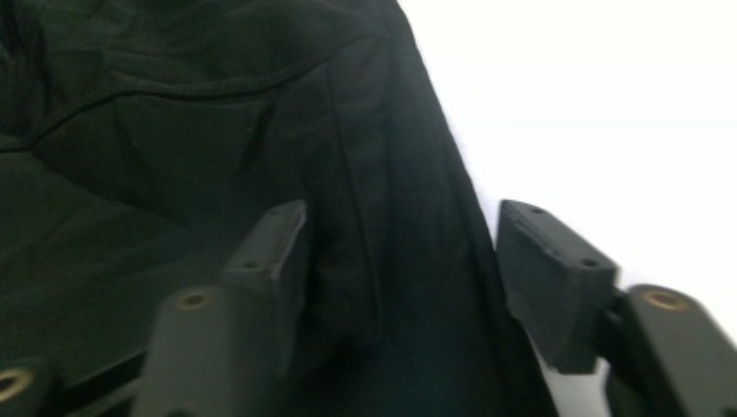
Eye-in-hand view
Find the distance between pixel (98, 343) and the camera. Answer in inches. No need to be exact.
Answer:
about 5 inches
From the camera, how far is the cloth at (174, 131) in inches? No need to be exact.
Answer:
about 7 inches
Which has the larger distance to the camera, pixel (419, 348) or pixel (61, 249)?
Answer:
pixel (61, 249)
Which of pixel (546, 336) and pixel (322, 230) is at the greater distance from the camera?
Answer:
pixel (322, 230)
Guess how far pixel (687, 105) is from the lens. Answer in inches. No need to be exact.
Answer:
about 6 inches
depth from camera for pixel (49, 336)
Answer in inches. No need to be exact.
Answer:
about 6 inches
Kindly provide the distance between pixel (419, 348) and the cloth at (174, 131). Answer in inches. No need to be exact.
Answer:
about 6 inches
